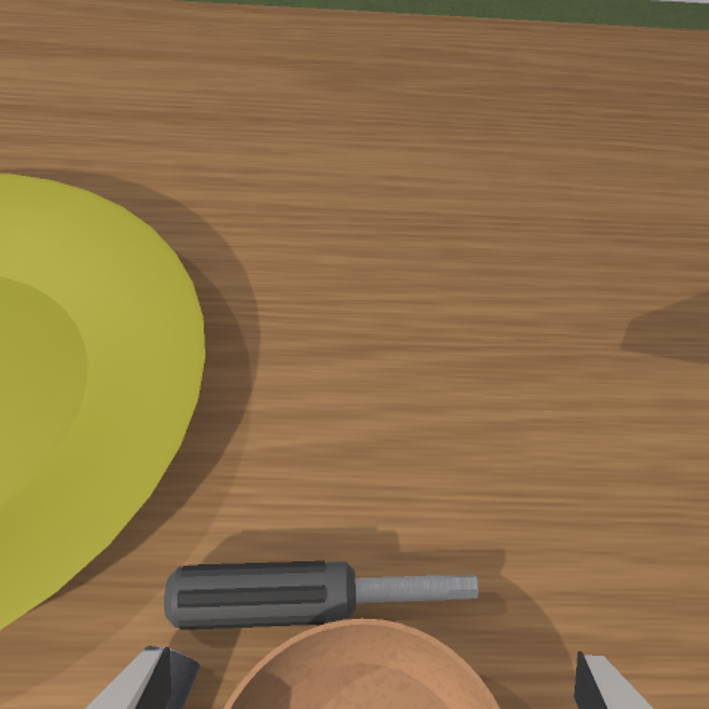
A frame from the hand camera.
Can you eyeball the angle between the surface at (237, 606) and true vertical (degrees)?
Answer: 38°
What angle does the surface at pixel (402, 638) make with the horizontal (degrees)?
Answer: 83°
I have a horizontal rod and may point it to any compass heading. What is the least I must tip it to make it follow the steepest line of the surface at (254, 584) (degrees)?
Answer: 9°
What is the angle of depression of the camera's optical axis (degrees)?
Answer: 53°
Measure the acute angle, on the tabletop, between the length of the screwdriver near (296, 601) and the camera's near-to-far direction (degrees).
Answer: 87°
